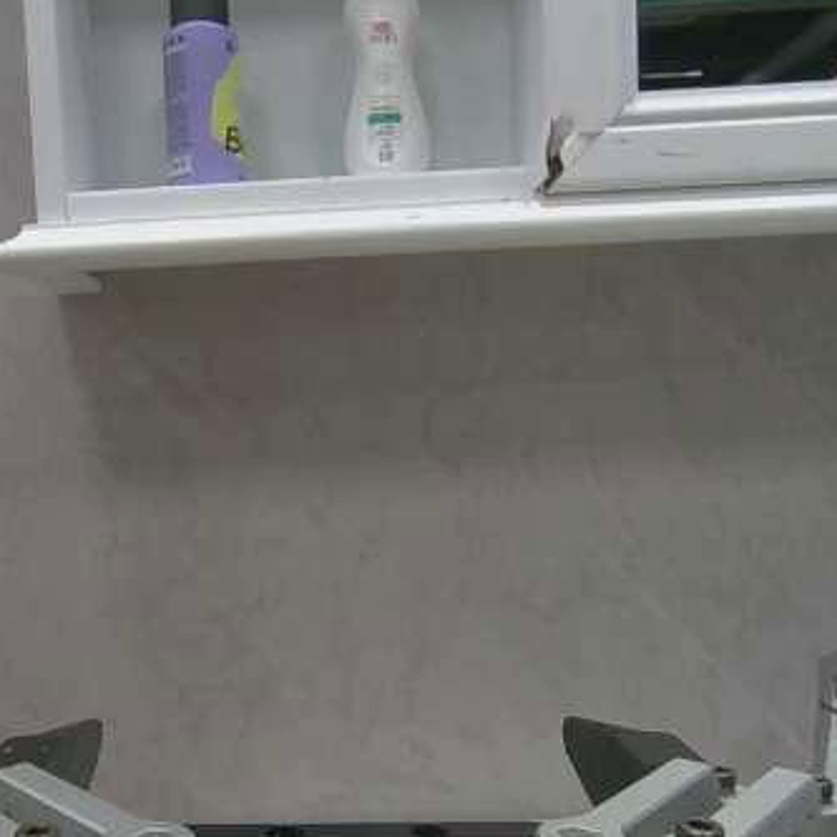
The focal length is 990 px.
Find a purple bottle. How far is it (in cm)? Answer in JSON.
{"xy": [197, 46], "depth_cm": 55.4}
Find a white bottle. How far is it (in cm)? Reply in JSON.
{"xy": [388, 131], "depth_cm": 56.3}
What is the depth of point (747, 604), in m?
0.634
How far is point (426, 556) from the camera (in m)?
0.648
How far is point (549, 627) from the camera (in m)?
0.645
